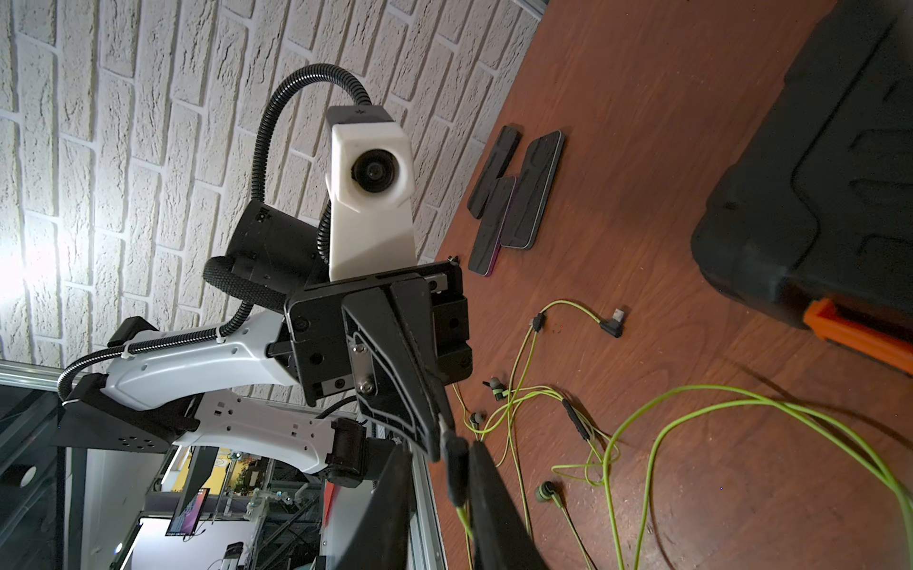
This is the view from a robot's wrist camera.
### To center the gripper on the loose plug at (x=615, y=326), go left or right?
right

### The loose plug at (x=615, y=326) — how far ahead of the fingertips along the approach axis? (Unit: inches) Digits only.
6.3

